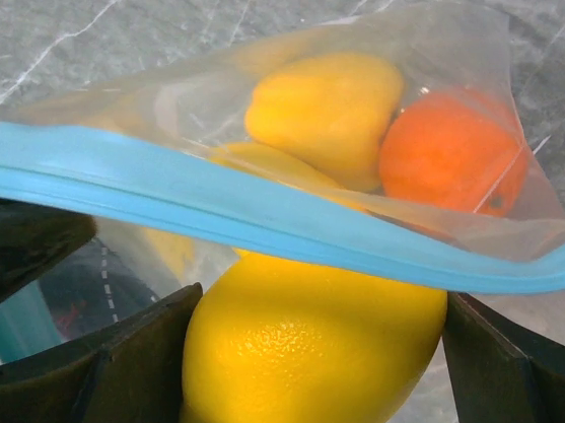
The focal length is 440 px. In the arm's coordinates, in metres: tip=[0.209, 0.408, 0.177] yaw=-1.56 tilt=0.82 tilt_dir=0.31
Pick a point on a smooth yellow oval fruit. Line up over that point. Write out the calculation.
Smooth yellow oval fruit: pixel (308, 355)
Where the gripper would land: (323, 296)
Gap right in the picture ≈ 0.012 m (measured parallel to the ground, though from here the point appears left of the landing spot)
Gap up in the picture ≈ -0.004 m
Picture right, in the arm's axes = (cos(yaw), sin(yaw)) = (cos(-1.56), sin(-1.56)) = (0.011, -1.000)
Picture up, in the arm's axes = (-sin(yaw), cos(yaw)) = (1.000, 0.011)
Move = gap right × picture right + gap up × picture up = 0.012 × (0.011, -1.000) + (-0.004) × (1.000, 0.011) = (-0.004, -0.012) m
New position = tip + move = (0.209, 0.408) + (-0.004, -0.012) = (0.205, 0.396) m
Distance to move = √((-0.004)² + (-0.012)²) = 0.013 m
Already lined up (within 0.02 m)? 0.013 < 0.02, so yes
